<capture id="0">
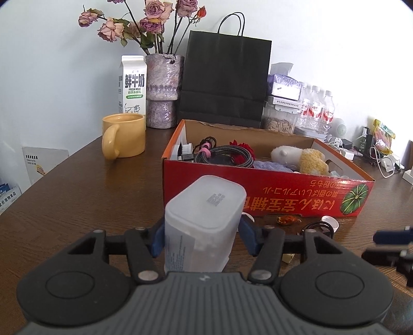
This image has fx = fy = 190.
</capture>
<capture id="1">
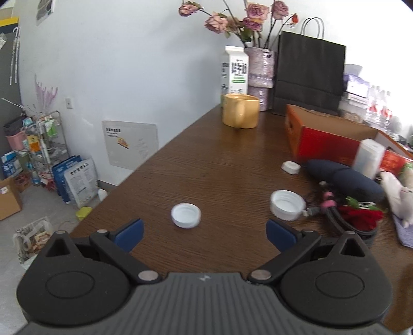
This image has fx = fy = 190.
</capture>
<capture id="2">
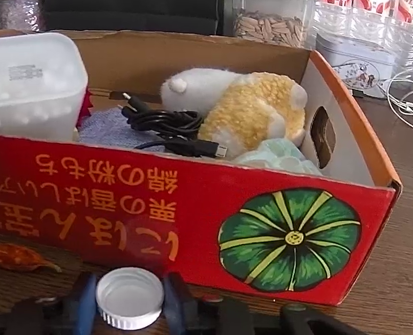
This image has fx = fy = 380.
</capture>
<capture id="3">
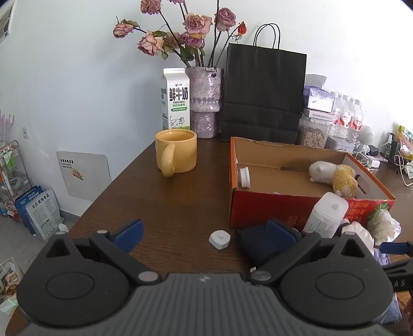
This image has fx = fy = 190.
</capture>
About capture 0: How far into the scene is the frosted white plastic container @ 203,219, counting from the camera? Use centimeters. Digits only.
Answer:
10.6
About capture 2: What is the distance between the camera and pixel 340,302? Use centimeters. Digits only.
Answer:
17.0
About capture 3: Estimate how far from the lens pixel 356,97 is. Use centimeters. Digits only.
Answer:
55.9
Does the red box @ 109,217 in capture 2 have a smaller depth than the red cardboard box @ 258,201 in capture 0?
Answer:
Yes
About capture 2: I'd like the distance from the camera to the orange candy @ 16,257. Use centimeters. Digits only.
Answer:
16.0
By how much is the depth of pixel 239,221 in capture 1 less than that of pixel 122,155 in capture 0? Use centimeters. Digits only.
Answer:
15.7
